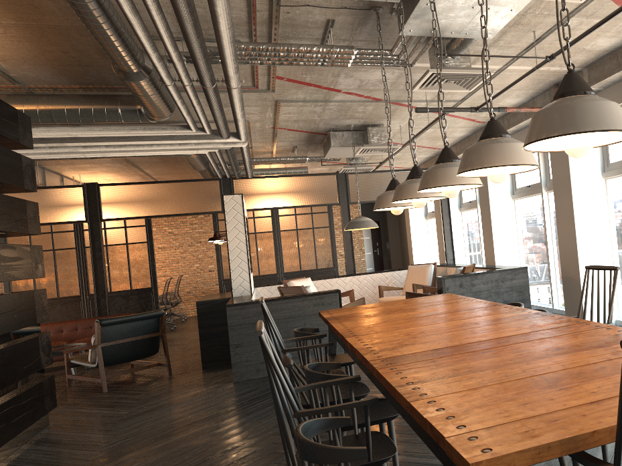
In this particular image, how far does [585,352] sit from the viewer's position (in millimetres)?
1956

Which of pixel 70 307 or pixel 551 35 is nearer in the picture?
pixel 551 35

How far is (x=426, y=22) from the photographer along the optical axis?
3.97 meters

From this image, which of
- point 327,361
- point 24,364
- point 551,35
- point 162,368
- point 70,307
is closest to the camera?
point 327,361

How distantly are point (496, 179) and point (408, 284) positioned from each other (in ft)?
23.8

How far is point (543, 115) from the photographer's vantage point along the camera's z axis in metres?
1.57

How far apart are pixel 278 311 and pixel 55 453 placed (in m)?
2.28

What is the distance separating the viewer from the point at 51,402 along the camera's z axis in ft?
19.2

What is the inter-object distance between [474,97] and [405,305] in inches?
146

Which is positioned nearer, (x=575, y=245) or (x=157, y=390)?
(x=575, y=245)

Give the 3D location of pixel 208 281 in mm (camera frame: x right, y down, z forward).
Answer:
(-2372, 1194, 15327)

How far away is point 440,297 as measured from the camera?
467cm

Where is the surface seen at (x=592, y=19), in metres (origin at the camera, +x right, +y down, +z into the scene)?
(2.38, -1.90, 4.42)

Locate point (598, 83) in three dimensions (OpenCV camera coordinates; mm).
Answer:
(3106, -1698, 5614)

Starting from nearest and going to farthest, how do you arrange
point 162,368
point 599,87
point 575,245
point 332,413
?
point 332,413 < point 599,87 < point 575,245 < point 162,368

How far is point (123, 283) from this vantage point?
11558 millimetres

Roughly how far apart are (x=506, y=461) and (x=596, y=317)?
19.0 ft

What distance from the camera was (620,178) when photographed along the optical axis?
595 cm

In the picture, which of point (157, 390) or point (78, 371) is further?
point (78, 371)

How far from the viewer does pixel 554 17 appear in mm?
4403

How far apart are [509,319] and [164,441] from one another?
114 inches

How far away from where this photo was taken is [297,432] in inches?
71.9

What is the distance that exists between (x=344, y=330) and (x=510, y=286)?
152 inches
